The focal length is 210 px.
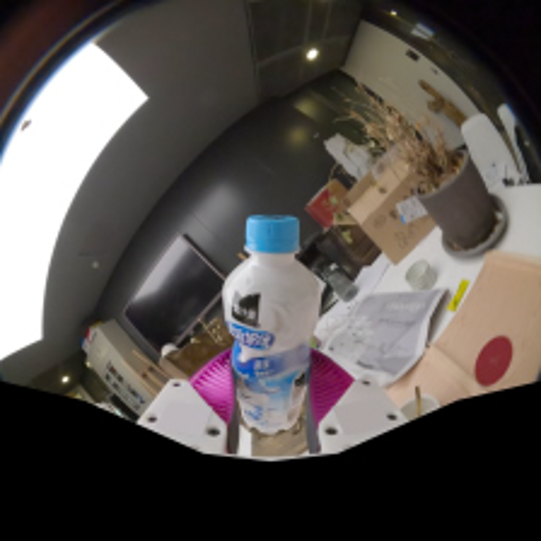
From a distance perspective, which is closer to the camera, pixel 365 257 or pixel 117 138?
pixel 117 138

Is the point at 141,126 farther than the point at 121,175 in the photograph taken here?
No

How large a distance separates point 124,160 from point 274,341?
2074mm

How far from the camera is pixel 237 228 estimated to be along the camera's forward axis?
7.884 feet

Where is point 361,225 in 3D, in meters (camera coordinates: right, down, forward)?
(0.316, -0.154, 0.692)

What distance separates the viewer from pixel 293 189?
235.7cm

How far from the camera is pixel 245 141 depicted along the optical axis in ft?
7.565

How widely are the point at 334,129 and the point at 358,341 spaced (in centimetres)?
304.1

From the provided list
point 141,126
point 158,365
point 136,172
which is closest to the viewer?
point 141,126

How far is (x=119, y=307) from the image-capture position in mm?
2515

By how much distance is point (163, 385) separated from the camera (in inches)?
88.21

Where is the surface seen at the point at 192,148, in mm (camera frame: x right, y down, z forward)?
(-952, -1441, 2085)

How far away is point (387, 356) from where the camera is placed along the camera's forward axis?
41.1cm

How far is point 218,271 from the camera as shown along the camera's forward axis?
2378 millimetres

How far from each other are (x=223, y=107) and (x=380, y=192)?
216.3cm

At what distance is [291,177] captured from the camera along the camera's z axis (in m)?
2.346

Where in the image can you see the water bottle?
(269, 327)

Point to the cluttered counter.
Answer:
(460, 327)

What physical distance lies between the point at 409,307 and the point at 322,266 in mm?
1597
